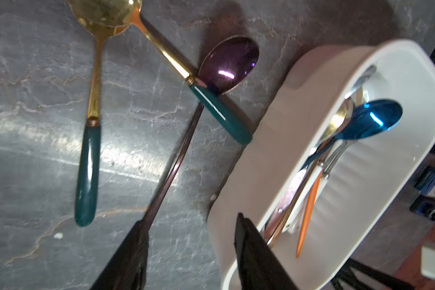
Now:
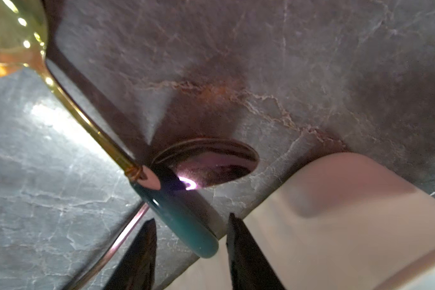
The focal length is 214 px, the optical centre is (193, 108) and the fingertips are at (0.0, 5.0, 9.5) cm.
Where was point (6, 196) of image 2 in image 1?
[122, 114]
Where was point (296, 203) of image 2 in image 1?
[292, 82]
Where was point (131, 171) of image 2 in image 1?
[189, 77]
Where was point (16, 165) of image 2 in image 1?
[126, 91]
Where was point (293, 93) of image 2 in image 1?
[271, 13]
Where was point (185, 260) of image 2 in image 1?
[233, 160]
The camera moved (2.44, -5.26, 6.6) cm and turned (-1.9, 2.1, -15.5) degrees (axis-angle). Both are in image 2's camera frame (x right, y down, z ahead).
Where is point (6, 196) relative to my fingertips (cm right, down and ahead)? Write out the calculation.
Match in image 1: (122, 114)
Lens distortion: small
Corrected for the turn = (122, 114) rotated by (1.9, -2.1, 15.5) degrees = (115, 86)
Parallax in y = 86 - 196 = -110 px
Pixels from centre = 86 - 108 = -22 px
Depth = (focal length * move down - pixels from centre * move ahead) / parallax = (214 * (-5.26) - (-22) * 6.6) / (-110) = (-1125.64 - (-145.2)) / (-110) = -980.44 / (-110) = 8.9 cm
Right of the camera ≈ -7.8 cm
Down from the camera ≈ 3.4 cm
From the fingertips = (right, down, depth) - fingertips = (-7.8, 3.4, 8.9) - (0.0, 5.0, 9.5) = (-7.8, -1.6, -0.6) cm
Between the fingers? no
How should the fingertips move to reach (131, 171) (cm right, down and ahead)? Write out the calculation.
Match in image 1: (189, 77)
Lens distortion: small
Corrected for the turn = (189, 77) rotated by (1.9, -2.1, 15.5) degrees = (191, 69)
Parallax in y = 69 - 171 = -102 px
Pixels from centre = 69 - 108 = -39 px
Depth = (focal length * move down - pixels from centre * move ahead) / parallax = (214 * (-5.26) - (-39) * 6.6) / (-102) = (-1125.64 - (-257.4)) / (-102) = -868.24 / (-102) = 8.5 cm
Right of the camera = (x - centre x) * depth / focal length = (131 - 193) * 8.5 / 214 = -2.5 cm
Down from the camera = (y - centre y) * depth / focal length = (171 - 108) * 8.5 / 214 = 2.5 cm
From the fingertips = (right, down, depth) - fingertips = (-2.5, 2.5, 8.5) - (0.0, 5.0, 9.5) = (-2.5, -2.5, -1.0) cm
Between the fingers? no
